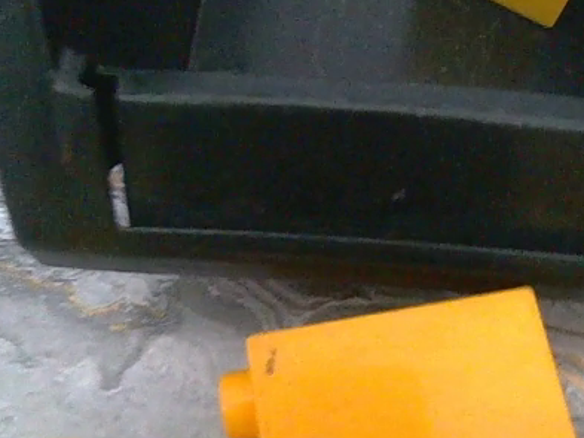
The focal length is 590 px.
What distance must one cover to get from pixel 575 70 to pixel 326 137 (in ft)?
0.254

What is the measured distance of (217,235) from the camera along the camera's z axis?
7.8cm

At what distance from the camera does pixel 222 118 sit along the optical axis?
0.237 feet

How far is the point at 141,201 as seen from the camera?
0.077 m

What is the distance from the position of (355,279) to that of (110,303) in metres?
0.050

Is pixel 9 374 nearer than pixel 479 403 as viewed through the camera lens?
No

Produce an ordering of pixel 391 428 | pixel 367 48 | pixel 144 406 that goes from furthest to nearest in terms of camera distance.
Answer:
pixel 367 48
pixel 144 406
pixel 391 428

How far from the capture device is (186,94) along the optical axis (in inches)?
2.83

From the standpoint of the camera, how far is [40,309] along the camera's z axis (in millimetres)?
108

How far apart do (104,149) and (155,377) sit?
0.155ft

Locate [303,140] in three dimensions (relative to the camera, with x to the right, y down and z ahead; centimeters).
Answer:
(0.2, -1.0, 7.3)

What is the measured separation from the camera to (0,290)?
0.360 feet

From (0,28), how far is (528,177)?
0.209 ft

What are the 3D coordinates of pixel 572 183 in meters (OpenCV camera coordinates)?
(0.036, -0.005, 0.073)

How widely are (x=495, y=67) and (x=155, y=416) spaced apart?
9.7 centimetres

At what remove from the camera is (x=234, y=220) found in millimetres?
78

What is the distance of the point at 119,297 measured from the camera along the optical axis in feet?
0.357

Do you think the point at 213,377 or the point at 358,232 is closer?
the point at 358,232

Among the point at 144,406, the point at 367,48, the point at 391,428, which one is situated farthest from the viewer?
the point at 367,48

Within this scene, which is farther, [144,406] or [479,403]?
[144,406]

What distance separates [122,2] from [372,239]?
0.164ft

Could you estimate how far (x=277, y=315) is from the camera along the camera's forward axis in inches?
4.20

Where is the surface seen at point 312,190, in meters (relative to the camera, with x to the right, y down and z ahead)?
(0.003, -0.004, 0.076)
